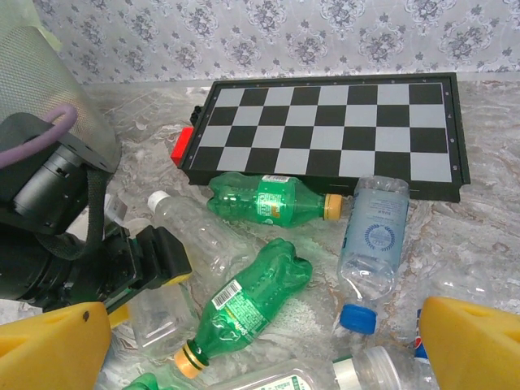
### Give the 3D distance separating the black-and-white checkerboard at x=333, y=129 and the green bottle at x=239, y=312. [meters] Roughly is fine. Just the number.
0.26

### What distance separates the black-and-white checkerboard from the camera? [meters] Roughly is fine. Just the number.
0.42

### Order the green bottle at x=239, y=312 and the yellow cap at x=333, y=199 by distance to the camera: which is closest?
green bottle

